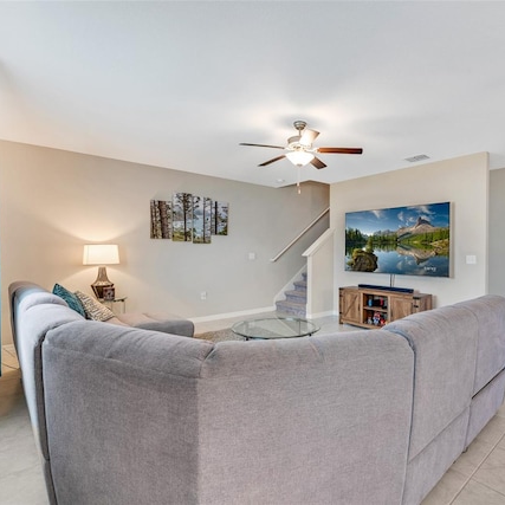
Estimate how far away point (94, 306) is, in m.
3.28
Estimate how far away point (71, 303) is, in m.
3.02
